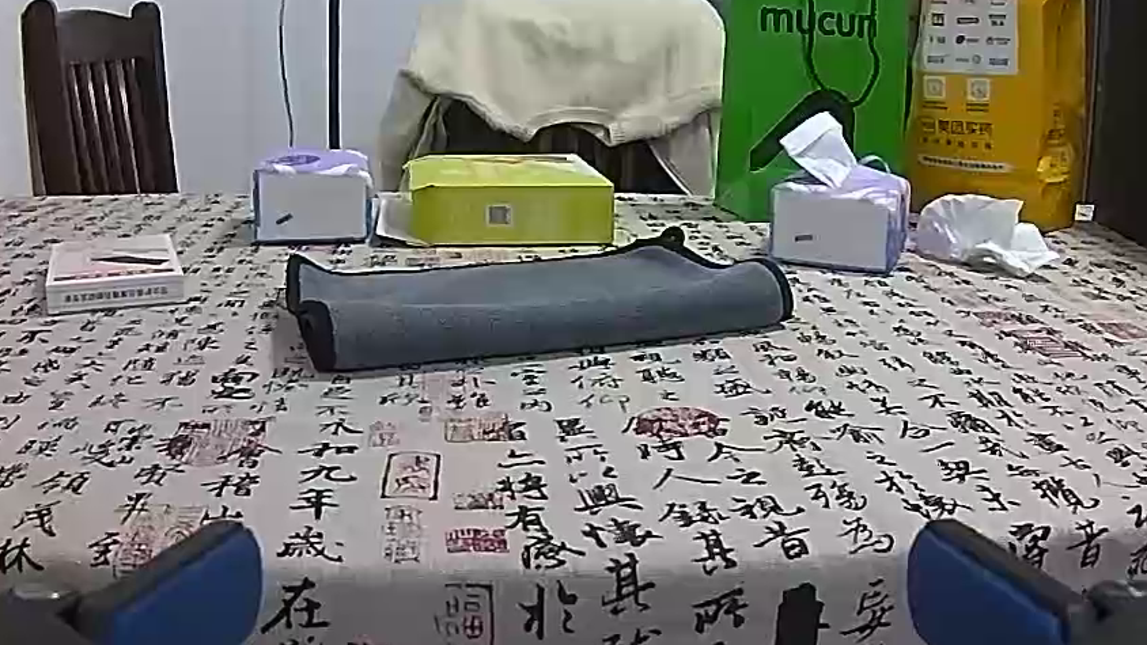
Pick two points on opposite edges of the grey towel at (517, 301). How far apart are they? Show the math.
Physical size ~ 30.6 cm
Edges: (293, 317), (789, 283)
Size in the image = sqrt((789 - 293)**2 + (317 - 283)**2) = 497 px
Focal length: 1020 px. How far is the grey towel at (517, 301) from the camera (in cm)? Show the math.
Distance = focal length * physical size / size in the image = 1020 * 30.6 / 497 = 62.8 cm
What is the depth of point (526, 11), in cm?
180.4
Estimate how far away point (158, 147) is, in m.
1.505
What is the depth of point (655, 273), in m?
0.679
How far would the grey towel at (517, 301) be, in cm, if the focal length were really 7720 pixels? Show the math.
Distance = focal length * physical size / size in the image = 7720 * 30.6 / 497 = 475.3 cm
